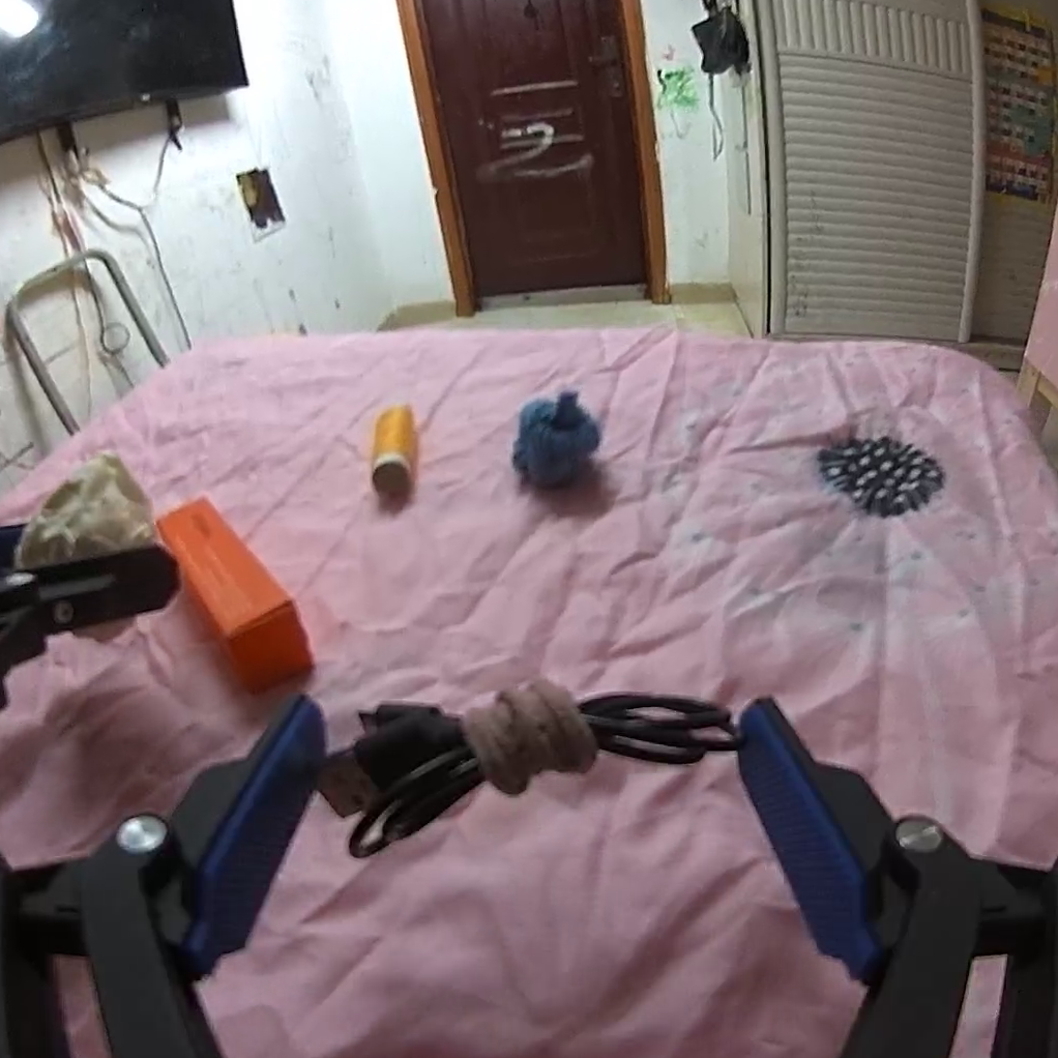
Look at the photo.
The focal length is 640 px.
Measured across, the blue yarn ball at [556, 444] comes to 30 mm.
